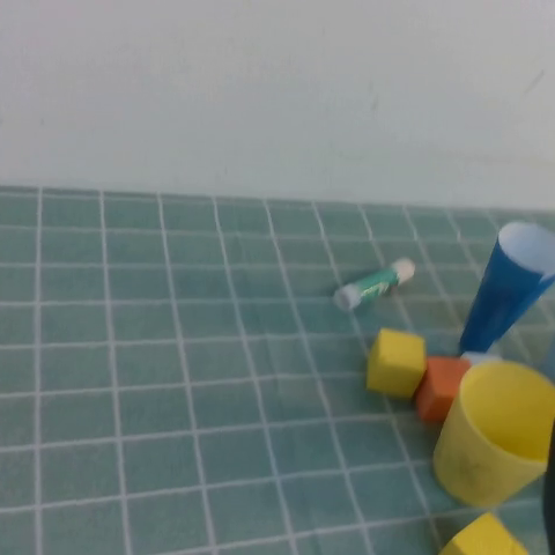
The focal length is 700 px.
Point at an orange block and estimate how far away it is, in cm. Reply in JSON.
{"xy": [439, 387], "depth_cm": 51.0}
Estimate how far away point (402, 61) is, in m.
0.620
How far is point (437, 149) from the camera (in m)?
0.697
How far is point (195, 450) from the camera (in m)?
0.469
